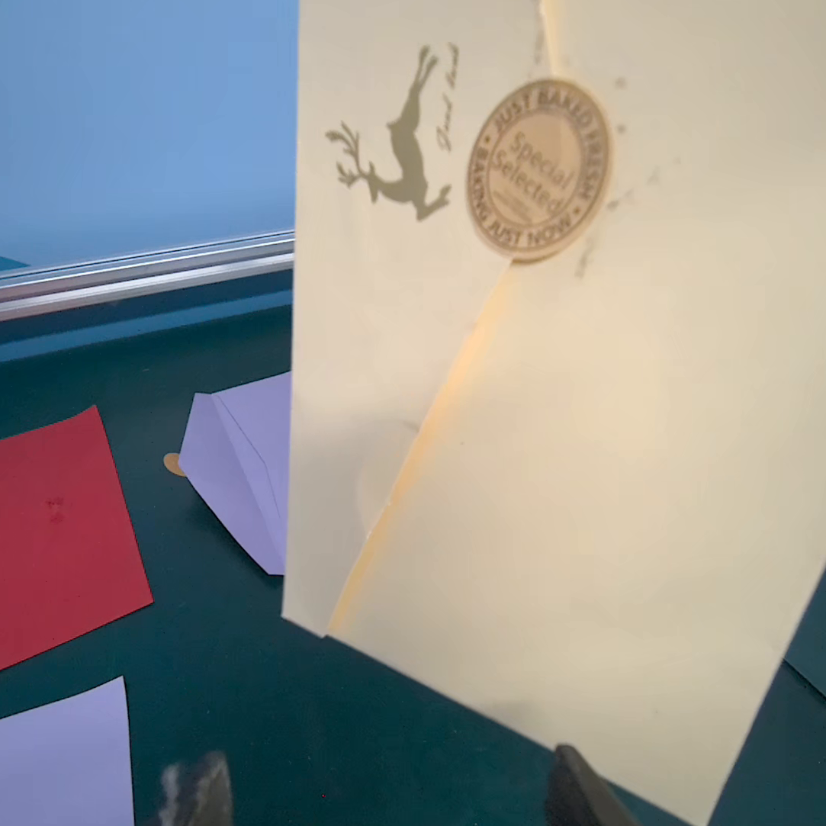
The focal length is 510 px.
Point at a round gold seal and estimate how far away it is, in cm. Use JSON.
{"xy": [538, 170], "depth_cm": 9.3}
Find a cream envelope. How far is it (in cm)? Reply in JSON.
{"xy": [584, 567], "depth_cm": 11.3}
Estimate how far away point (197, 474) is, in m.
0.395
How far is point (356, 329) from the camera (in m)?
0.129
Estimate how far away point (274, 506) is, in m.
0.398
